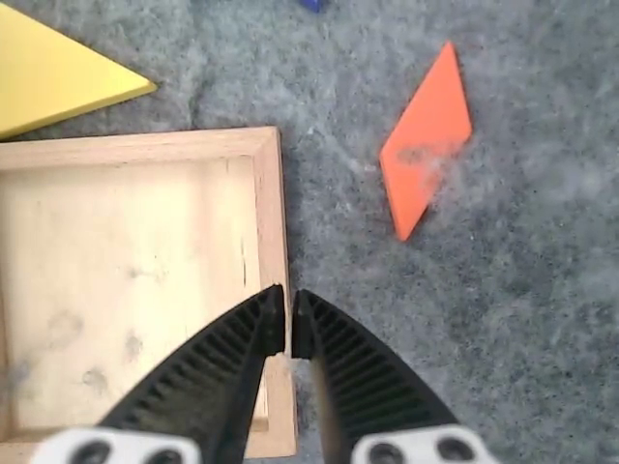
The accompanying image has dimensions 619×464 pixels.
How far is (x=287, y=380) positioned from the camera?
0.531 ft

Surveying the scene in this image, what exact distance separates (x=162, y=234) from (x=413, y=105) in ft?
0.355

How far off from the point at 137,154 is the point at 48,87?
0.043 m

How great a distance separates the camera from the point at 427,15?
16.9cm

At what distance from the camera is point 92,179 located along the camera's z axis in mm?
169

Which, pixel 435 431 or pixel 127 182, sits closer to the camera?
pixel 435 431

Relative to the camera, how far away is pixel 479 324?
171mm

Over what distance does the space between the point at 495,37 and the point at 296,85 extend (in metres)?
0.079

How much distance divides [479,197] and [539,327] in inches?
2.19

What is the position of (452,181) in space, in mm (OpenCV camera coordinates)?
(52, -20, 170)

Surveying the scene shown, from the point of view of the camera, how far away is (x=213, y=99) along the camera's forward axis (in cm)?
17.0

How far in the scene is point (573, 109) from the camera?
0.169 meters

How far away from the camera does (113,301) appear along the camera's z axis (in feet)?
0.555

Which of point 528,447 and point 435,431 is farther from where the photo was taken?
point 528,447

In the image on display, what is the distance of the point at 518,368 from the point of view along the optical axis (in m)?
0.171

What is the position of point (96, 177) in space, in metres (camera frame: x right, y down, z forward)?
(-0.086, -0.021, 0.169)

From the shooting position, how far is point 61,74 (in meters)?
0.165

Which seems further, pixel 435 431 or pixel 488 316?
pixel 488 316

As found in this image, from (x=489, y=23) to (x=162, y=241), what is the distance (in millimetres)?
152

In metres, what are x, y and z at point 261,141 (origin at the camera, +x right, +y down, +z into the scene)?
(-0.022, -0.035, 0.165)

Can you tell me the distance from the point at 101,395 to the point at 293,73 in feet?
0.478
